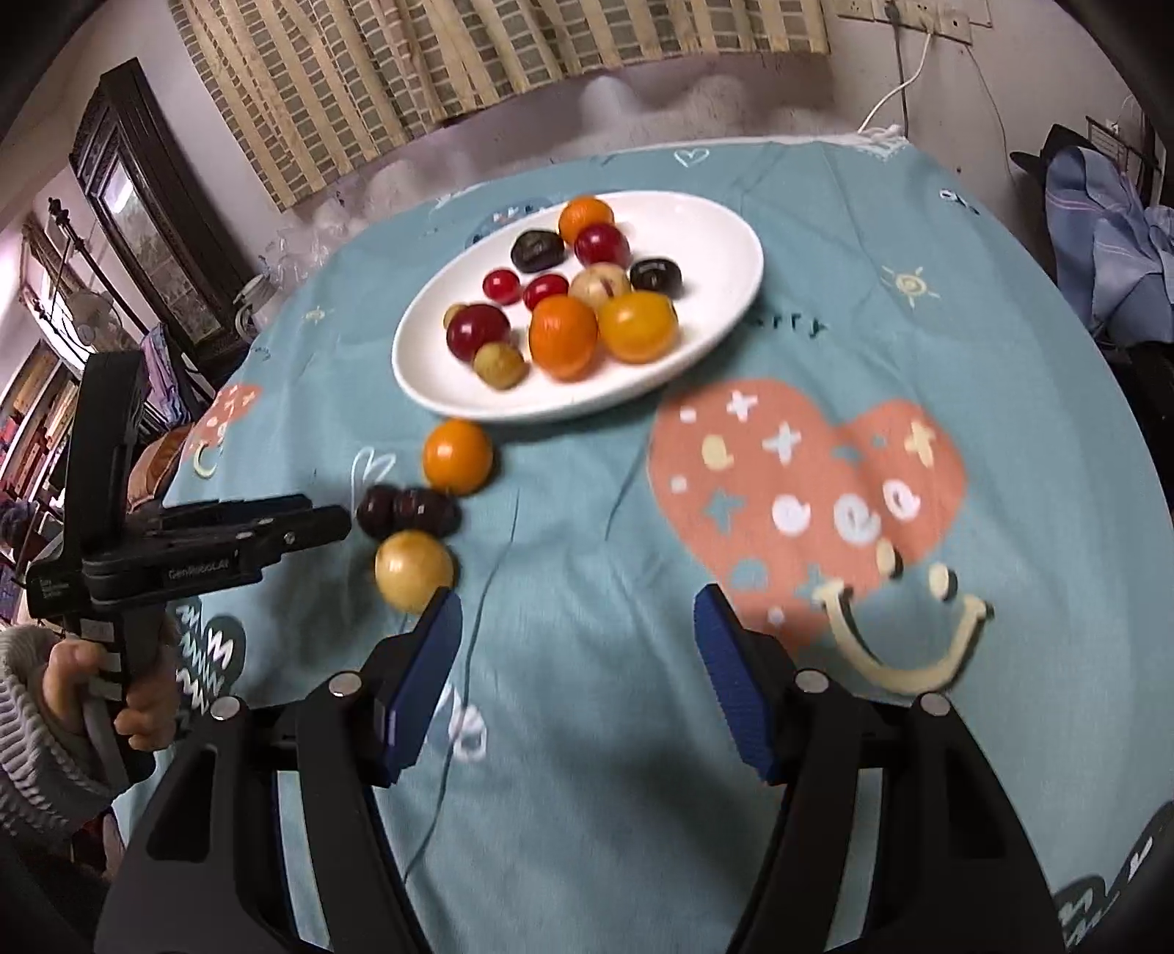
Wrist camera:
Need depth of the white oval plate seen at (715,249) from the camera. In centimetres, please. About 26.8 cm
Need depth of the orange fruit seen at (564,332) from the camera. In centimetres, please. About 22.5 cm
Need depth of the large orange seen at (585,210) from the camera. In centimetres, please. About 30.3 cm
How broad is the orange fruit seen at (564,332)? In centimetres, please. About 3.7 cm
